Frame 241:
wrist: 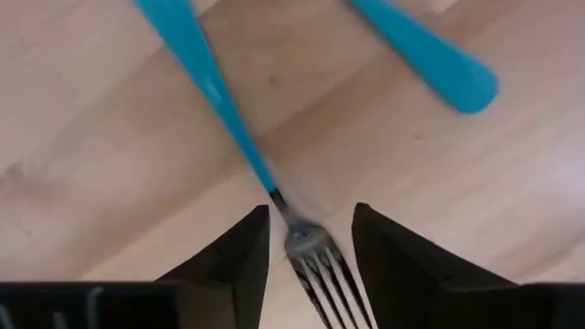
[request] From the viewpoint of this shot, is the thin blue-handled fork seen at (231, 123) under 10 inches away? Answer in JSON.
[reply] {"answer": true}
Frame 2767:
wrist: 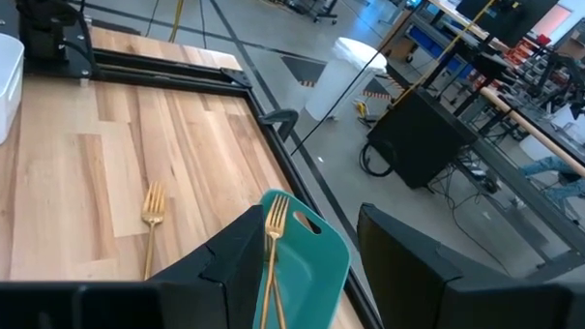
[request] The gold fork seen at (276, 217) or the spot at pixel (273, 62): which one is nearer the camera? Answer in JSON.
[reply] {"answer": "gold fork seen at (276, 217)"}
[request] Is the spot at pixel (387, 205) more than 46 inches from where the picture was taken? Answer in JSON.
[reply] {"answer": true}
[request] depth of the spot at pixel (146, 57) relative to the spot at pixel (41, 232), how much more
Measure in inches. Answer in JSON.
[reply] {"answer_in": 10.7}
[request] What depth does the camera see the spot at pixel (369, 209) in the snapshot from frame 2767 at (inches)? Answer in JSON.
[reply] {"answer_in": 4.0}
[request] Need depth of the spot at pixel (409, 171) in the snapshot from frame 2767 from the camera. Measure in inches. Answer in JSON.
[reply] {"answer_in": 96.7}
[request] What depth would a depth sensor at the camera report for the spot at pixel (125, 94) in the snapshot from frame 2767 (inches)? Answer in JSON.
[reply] {"answer_in": 21.2}
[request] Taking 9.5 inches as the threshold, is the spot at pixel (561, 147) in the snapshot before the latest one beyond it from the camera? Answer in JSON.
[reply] {"answer": false}
